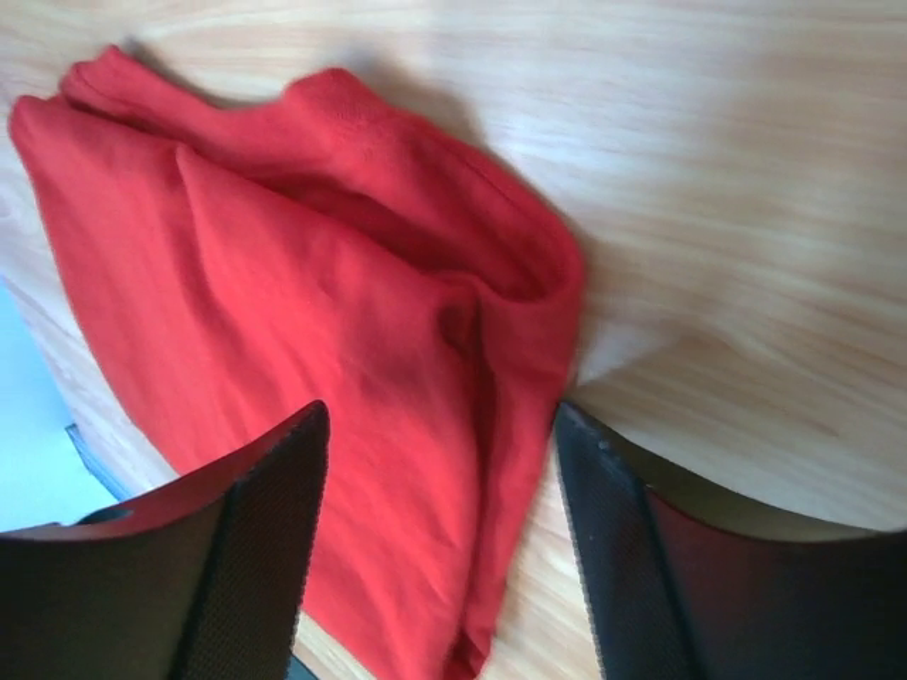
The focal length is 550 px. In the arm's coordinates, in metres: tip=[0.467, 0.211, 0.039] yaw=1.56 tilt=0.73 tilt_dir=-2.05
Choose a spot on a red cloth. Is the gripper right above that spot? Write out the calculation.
Red cloth: at (265, 258)
Going straight down, the gripper lands at: (443, 412)
Error right in the picture: about -0.054 m
Error up in the picture: about 0.034 m
Picture right, in the arm's axes = (cos(yaw), sin(yaw)) = (cos(1.56), sin(1.56)) = (0.011, 1.000)
Picture up, in the arm's axes = (-sin(yaw), cos(yaw)) = (-1.000, 0.011)
Move = error right * picture right + error up * picture up = -0.054 * (0.011, 1.000) + 0.034 * (-1.000, 0.011) = (-0.035, -0.054) m
Target = tip + move = (0.467, 0.211) + (-0.035, -0.054) = (0.432, 0.157) m
Distance to move = sqrt((-0.035)^2 + (-0.054)^2) = 0.064 m
Lined up (within 0.02 m)? 0.064 >= 0.02, so no
